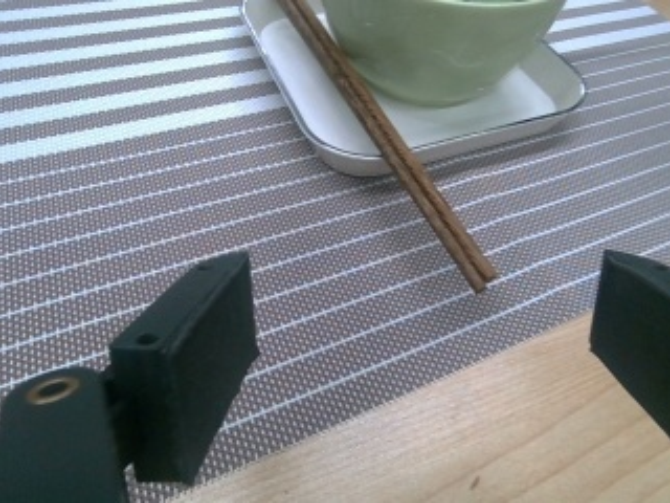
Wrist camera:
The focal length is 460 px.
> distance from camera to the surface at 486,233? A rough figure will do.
19 cm
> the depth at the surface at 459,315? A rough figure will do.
16 cm
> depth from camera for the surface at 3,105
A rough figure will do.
22 cm
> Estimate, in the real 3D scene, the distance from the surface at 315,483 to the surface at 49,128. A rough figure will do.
19 cm
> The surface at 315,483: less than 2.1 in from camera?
no
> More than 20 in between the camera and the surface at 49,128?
no
